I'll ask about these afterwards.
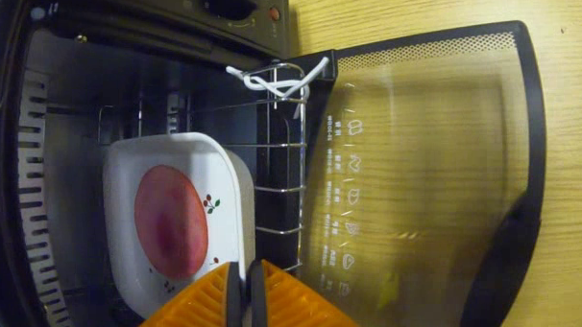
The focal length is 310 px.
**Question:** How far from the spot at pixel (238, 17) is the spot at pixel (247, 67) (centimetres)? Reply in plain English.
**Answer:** roughly 3.5 centimetres

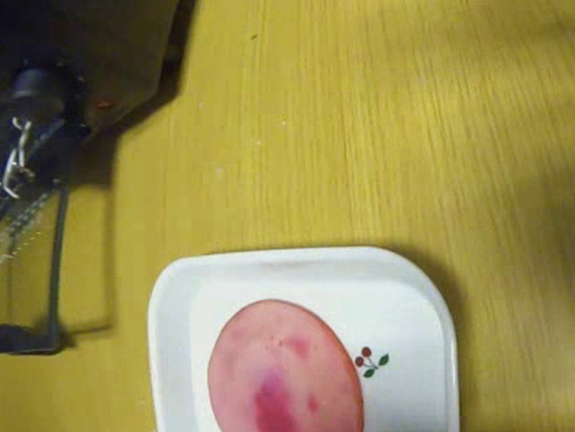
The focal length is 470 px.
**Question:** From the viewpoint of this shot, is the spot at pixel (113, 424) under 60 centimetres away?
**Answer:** Yes.

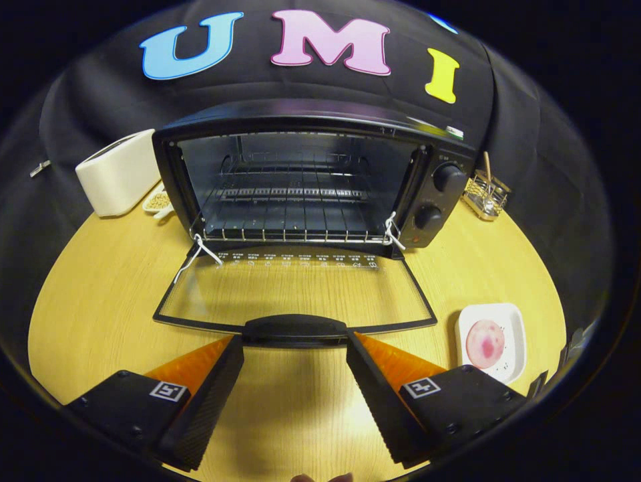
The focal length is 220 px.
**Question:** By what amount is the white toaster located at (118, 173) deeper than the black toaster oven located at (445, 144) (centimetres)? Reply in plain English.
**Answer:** 7.9 centimetres.

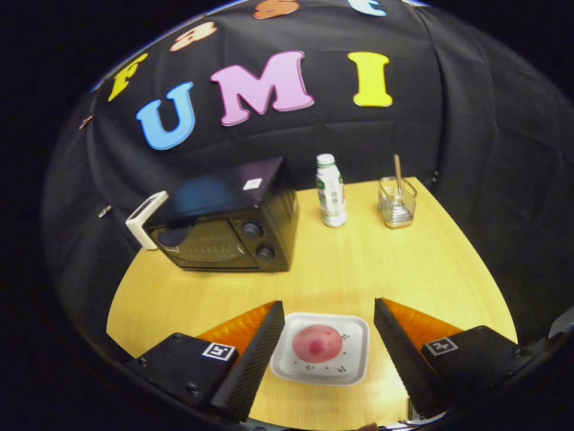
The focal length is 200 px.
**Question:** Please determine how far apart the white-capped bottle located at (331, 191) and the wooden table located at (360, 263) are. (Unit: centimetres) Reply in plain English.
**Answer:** ~18.7 centimetres

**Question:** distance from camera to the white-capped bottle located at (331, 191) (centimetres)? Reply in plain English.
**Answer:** Depth: 41.9 centimetres.

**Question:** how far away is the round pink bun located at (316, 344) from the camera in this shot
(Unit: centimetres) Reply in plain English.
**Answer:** It's about 24.0 centimetres away.

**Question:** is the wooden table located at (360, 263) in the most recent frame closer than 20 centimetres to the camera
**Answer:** No.

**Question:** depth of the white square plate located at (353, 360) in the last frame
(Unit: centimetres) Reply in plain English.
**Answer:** Depth: 19.8 centimetres.

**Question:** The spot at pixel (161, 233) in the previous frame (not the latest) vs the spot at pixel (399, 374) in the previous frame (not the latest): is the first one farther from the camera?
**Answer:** Yes.

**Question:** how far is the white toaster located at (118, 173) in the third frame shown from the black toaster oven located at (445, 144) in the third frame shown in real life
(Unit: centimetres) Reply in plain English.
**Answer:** The distance is about 51.5 centimetres.

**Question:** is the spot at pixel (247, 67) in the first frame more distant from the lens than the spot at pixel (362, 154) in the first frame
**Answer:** No.

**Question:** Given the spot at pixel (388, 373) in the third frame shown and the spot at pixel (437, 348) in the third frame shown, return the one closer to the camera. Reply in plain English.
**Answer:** The closer one is the spot at pixel (388, 373) in the third frame shown.

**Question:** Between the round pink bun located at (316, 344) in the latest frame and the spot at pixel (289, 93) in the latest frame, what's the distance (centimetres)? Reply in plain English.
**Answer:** That's roughly 81.5 centimetres.

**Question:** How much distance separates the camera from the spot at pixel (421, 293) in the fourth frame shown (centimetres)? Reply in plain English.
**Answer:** Depth: 25.4 centimetres.

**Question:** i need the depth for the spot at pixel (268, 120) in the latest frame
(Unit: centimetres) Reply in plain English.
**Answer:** Somewhere near 66.2 centimetres.

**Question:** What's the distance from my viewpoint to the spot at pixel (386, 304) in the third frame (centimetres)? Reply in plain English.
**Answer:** The camera is 24.8 centimetres from the spot at pixel (386, 304) in the third frame.

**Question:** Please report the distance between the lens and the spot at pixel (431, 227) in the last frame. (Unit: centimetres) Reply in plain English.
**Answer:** Roughly 37.8 centimetres from the viewpoint.

